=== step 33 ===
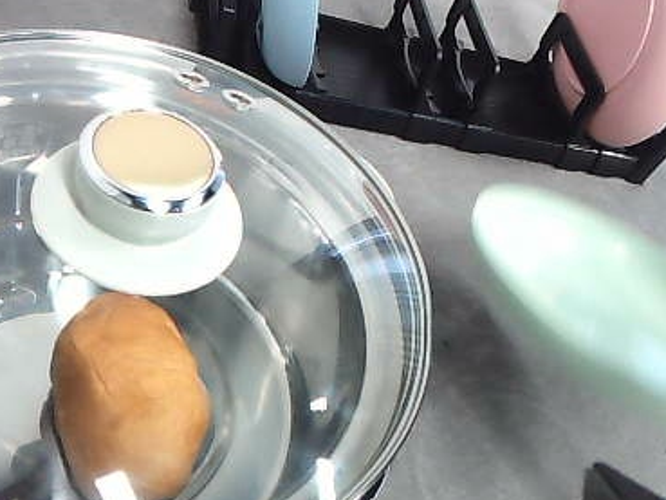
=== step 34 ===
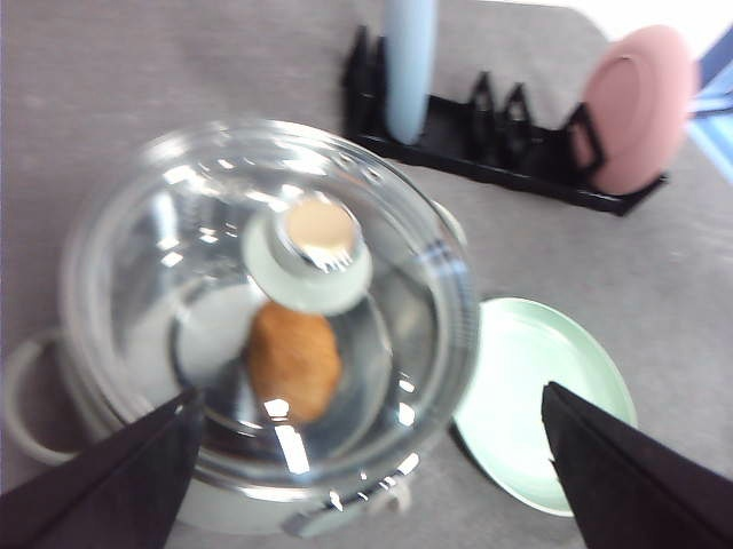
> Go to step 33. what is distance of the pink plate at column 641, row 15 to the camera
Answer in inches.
24.8
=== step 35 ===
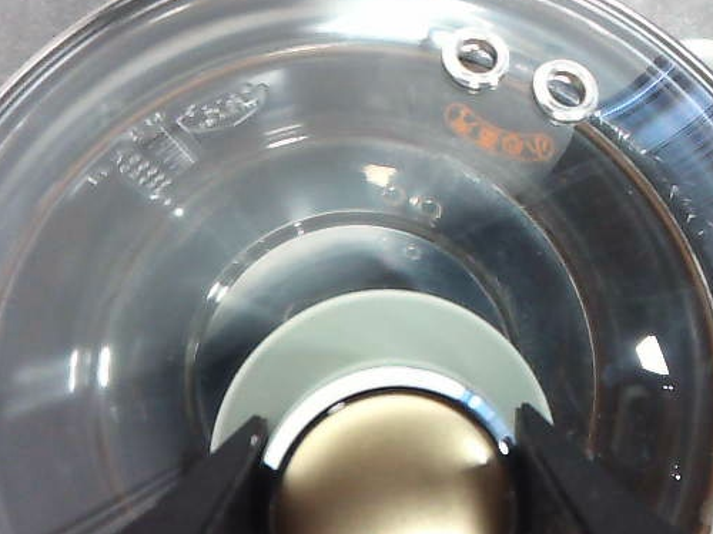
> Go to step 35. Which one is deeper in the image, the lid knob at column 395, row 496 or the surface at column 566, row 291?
surface at column 566, row 291
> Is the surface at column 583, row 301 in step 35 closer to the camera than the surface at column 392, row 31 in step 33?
Yes.
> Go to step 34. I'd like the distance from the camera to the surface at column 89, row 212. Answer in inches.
11.5
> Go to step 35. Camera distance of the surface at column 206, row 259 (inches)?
10.1
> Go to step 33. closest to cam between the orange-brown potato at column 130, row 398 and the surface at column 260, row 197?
orange-brown potato at column 130, row 398
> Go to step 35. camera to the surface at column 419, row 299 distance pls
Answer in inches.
5.3
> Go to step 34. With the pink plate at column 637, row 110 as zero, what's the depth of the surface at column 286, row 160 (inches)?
-9.3
